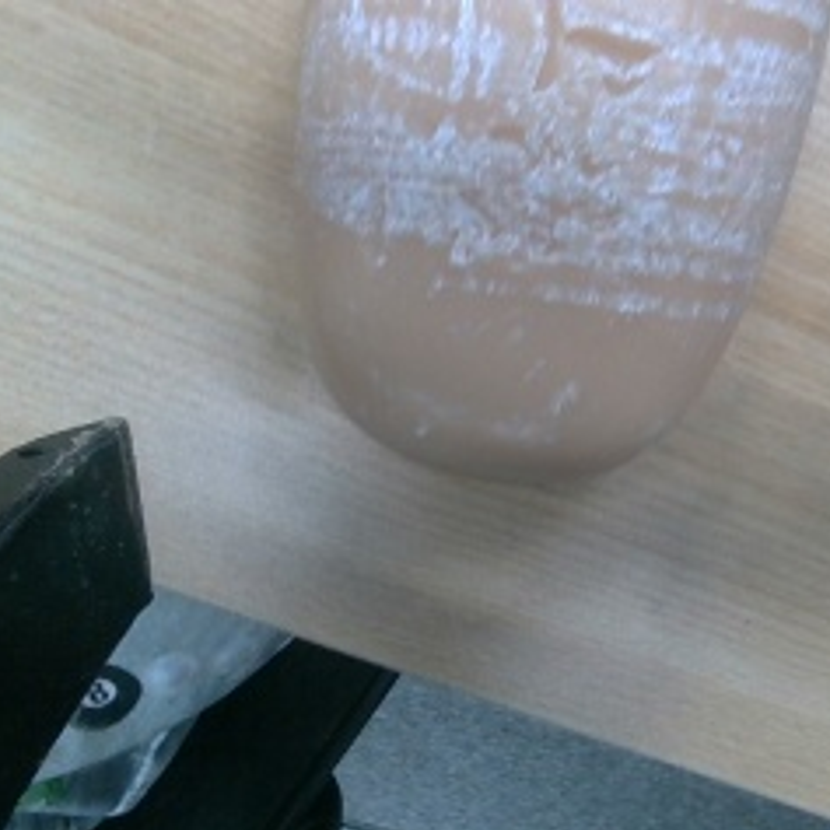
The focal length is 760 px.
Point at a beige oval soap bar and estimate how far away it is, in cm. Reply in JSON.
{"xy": [551, 141], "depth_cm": 7.9}
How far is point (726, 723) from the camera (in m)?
0.138
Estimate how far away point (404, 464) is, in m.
0.122
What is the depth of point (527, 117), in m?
0.078
